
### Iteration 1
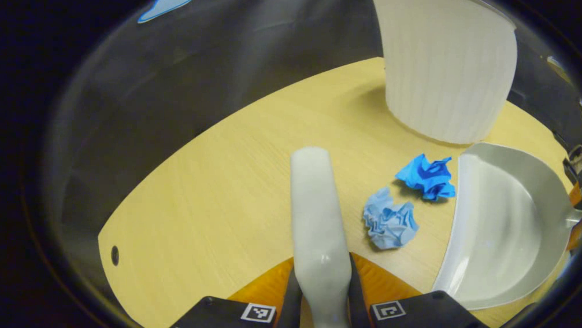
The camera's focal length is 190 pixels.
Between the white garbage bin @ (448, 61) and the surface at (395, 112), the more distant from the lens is the surface at (395, 112).

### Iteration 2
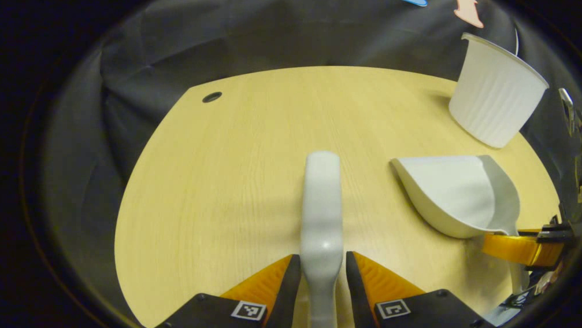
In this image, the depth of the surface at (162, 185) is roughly 27.0 cm.
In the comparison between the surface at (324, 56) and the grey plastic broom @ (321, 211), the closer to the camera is the grey plastic broom @ (321, 211).
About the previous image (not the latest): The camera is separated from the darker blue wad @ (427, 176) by 14.3 cm.
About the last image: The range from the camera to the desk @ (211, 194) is 24.5 cm.
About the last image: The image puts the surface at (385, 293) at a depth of 6.8 cm.
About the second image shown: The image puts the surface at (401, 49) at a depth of 46.1 cm.
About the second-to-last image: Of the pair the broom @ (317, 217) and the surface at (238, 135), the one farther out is the surface at (238, 135).
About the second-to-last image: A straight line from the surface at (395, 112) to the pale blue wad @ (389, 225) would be 20.5 cm long.
